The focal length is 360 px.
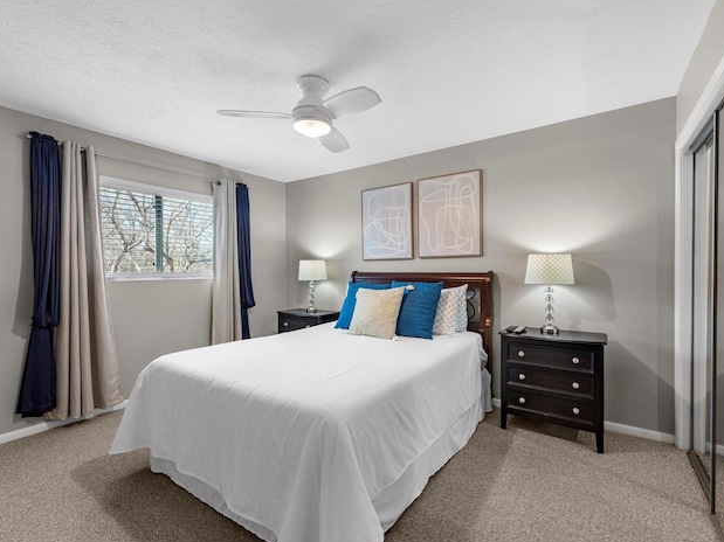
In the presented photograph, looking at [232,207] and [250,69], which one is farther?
[232,207]

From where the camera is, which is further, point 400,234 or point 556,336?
point 400,234

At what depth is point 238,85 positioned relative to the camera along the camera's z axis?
8.00ft

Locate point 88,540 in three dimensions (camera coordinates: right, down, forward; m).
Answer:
(-1.30, 1.28, 1.74)

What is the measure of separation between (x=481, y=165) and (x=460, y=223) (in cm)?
58

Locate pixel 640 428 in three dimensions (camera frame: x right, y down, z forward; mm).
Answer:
(2114, 1194, 2720)

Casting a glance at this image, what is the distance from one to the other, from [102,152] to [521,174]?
3.78 m

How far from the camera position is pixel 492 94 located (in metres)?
2.54

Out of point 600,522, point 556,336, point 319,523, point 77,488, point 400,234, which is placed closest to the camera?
point 319,523

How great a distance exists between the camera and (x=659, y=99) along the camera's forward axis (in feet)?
8.62

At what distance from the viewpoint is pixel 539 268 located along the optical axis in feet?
9.04

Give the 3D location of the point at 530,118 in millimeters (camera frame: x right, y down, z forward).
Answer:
(1391, -1261, 2950)

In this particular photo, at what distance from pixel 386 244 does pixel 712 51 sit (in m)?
2.87

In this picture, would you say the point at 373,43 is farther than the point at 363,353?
No

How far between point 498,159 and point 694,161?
1.38 metres

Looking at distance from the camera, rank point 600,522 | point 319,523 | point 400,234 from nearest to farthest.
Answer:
point 319,523 → point 600,522 → point 400,234

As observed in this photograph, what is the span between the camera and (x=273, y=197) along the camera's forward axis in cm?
493

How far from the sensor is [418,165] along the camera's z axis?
12.6 ft

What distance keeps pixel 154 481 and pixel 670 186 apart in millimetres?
4003

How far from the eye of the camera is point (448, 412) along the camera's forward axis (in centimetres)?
234

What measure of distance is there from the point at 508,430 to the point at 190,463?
2263mm

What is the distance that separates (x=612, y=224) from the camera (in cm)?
281

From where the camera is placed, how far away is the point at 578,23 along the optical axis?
1.82m
